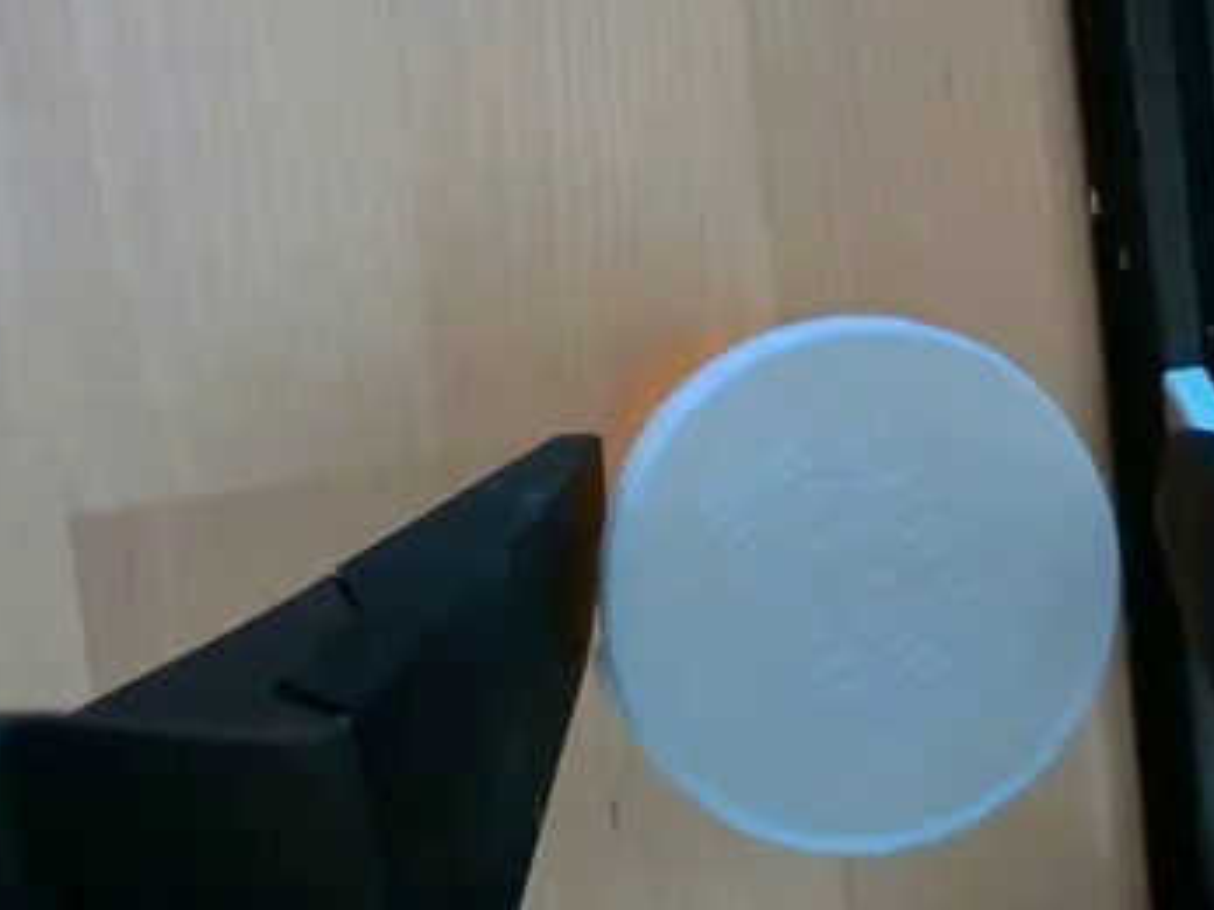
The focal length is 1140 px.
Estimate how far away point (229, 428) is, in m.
0.145
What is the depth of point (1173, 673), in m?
0.171
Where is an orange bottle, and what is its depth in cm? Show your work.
Position in the image: (858, 582)
Edges: (603, 586), (1117, 586)
Apparent size = 1117 - 603 = 514 px
Physical size ≈ 4.3 cm
Depth = focal length * physical size / apparent size = 1140 * 4.3 / 514 = 9.5 cm
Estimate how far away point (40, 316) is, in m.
0.140
